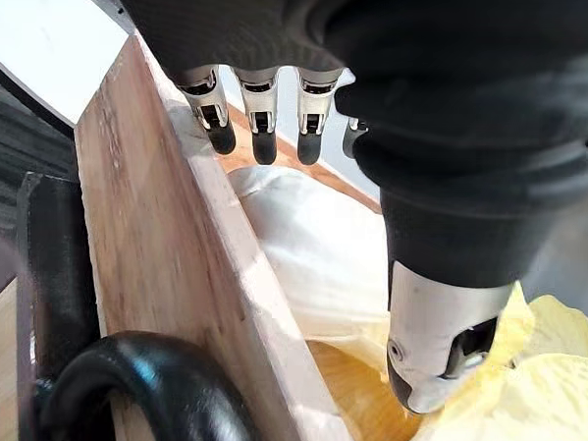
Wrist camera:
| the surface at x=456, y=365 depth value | 8.4 cm |
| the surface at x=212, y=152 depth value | 14.0 cm |
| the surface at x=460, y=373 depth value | 8.6 cm |
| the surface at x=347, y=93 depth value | 6.2 cm |
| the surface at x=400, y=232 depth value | 7.1 cm |
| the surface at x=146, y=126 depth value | 15.5 cm |
